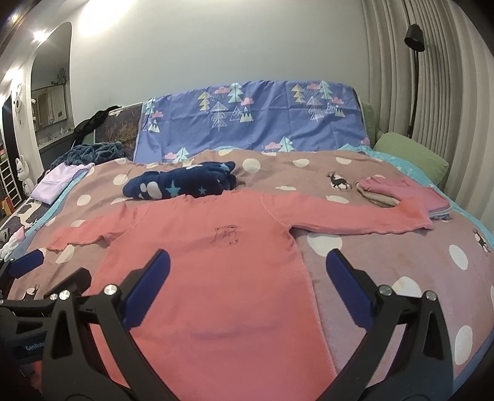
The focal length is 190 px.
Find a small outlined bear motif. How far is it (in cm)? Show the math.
Pixel: (225, 236)
Edge pixels: (214, 238), (236, 235)
Span in the image = √((236 - 214)² + (238 - 235)²) = 22 px
Real span ≈ 4.2 cm
Depth = focal length · real span / span in the image = 190 · 4.2 / 22 = 36.3 cm
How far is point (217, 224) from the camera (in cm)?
38.4
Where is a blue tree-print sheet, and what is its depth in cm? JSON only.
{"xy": [263, 116], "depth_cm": 106.0}
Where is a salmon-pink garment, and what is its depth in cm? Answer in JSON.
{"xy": [230, 328], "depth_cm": 19.7}
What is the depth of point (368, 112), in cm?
107.1
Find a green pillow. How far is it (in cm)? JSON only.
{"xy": [393, 144], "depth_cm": 87.6}
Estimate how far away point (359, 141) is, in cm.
99.3
